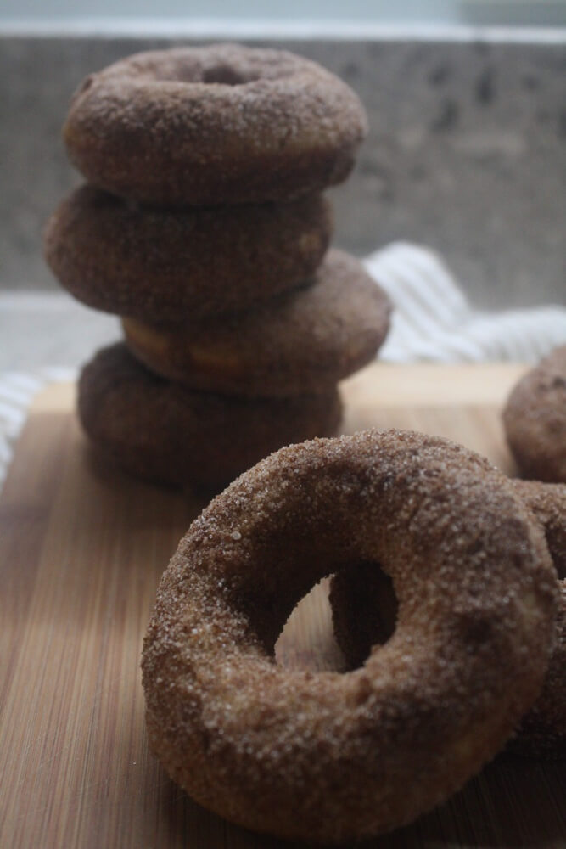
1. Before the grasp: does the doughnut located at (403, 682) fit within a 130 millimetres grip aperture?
yes
